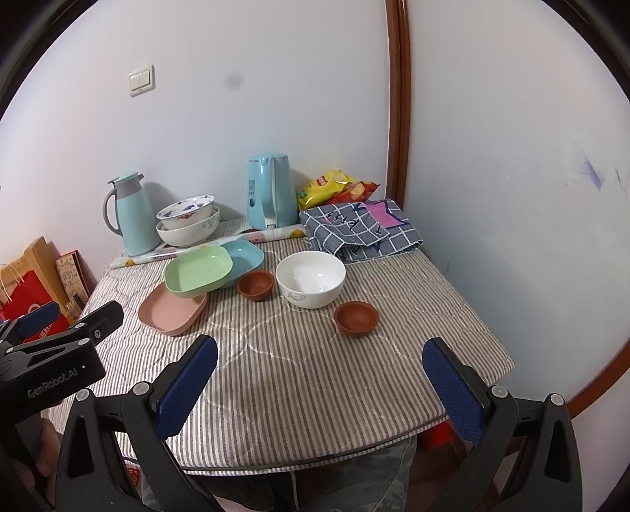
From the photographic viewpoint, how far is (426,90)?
20.11 inches

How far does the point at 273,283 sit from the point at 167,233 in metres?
0.337

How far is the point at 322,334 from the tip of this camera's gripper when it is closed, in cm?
26.1

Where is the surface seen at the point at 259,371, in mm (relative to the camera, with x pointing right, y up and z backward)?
(-87, -150, -323)

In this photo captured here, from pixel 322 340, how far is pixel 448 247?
47.3cm

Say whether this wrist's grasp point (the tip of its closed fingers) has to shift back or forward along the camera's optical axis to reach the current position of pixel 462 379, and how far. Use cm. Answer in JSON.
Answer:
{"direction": "back", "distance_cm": 5.6}

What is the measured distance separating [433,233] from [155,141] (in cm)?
90.2

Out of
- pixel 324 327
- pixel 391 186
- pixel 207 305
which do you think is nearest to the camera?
pixel 324 327

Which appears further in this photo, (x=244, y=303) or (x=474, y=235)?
(x=474, y=235)

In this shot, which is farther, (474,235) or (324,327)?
(474,235)

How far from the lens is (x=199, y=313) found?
392 millimetres

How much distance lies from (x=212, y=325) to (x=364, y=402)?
28.2cm

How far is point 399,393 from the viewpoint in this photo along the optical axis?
0.966 feet

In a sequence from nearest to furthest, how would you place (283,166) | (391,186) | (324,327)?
(324,327)
(283,166)
(391,186)

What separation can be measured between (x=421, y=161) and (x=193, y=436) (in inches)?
33.47

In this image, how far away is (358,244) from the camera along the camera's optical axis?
524 mm

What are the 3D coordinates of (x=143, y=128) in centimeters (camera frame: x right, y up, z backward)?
(-53.8, 42.8, -49.7)

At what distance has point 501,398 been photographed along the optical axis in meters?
0.059

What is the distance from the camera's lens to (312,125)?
65.0 centimetres

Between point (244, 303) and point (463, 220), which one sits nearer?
point (244, 303)

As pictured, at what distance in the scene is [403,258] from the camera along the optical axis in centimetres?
55.2

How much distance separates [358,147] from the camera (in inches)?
28.48

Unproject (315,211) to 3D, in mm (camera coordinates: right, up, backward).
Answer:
(-11, 143, -597)

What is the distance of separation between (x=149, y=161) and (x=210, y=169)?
0.703 ft

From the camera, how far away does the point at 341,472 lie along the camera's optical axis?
30.2 centimetres

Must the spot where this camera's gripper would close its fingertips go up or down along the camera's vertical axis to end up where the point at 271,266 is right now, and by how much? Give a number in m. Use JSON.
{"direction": "up", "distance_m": 0.041}

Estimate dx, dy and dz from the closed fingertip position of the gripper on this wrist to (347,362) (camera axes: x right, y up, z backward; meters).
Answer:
(0.040, -0.102, -0.208)
